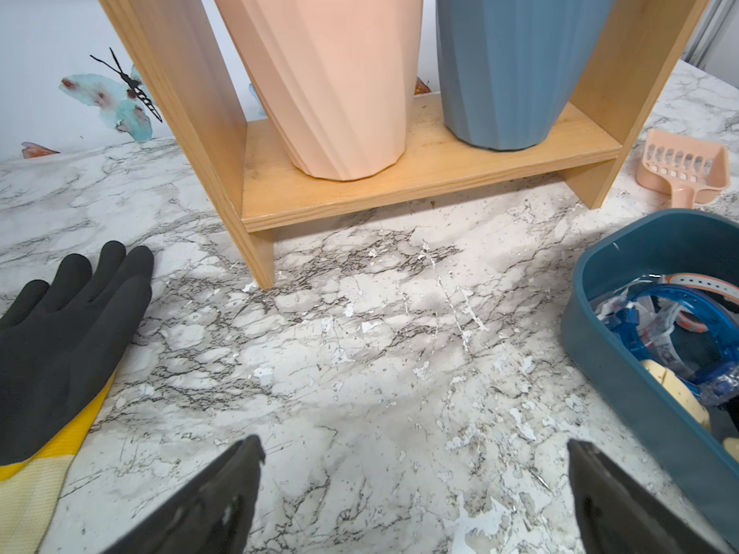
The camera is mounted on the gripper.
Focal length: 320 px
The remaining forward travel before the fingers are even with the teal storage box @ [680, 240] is 17.5 cm.
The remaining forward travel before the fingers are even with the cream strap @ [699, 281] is 14.3 cm.
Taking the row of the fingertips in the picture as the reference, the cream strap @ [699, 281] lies above it.
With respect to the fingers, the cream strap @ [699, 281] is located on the right.
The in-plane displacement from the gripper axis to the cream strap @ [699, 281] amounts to 21.0 cm to the right and 2.2 cm down.
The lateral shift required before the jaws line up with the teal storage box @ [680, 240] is 21.3 cm to the right.
